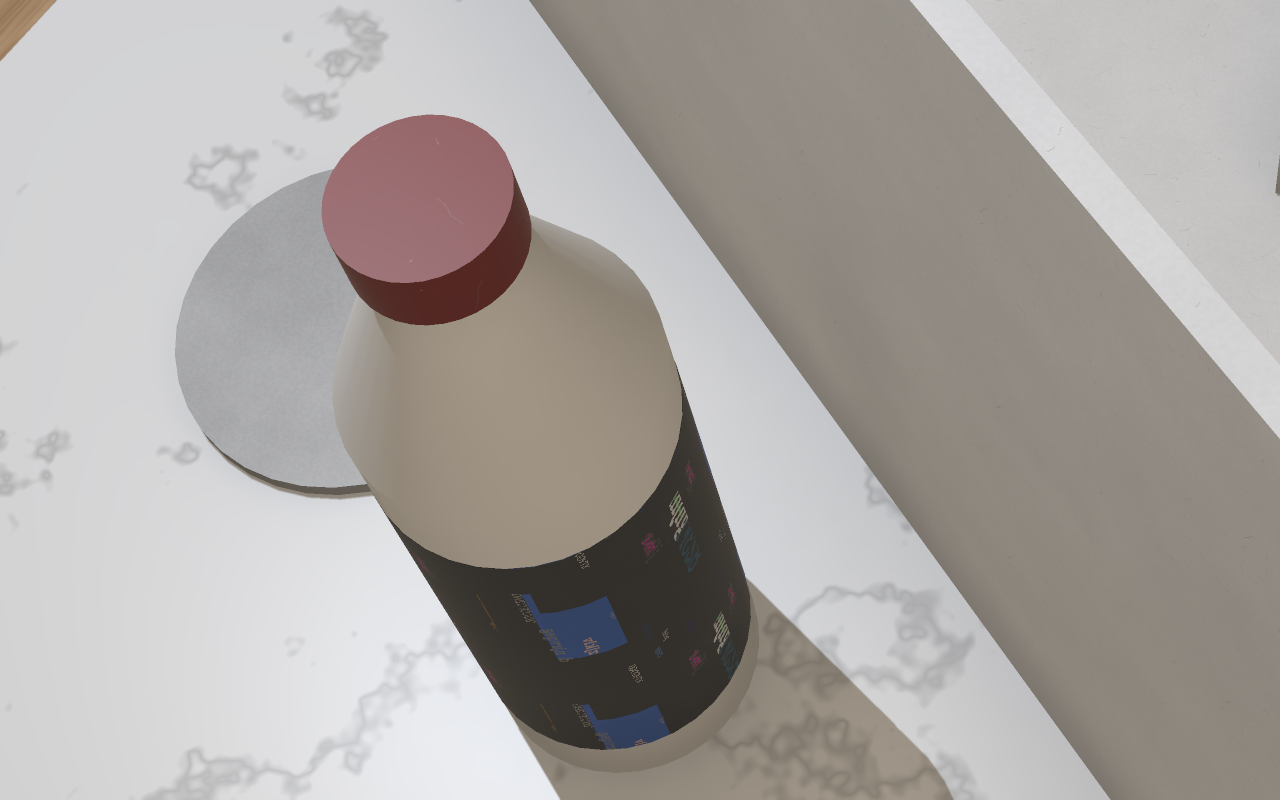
[request] Depth of the point at (587, 310) from the viewer? Round it.
[reply] It's roughly 0.39 m from the lens.
[request] Depth to the bottle located at (535, 451), please. Round it.
[reply] Maybe 0.39 m.
[request] Find the depth of the point at (326, 473). Round it.
[reply] About 0.55 m from the camera.
[request] What's the z-distance of the point at (1220, 101) from the camera? Round it.
[reply] The point at (1220, 101) sits about 0.56 m away.
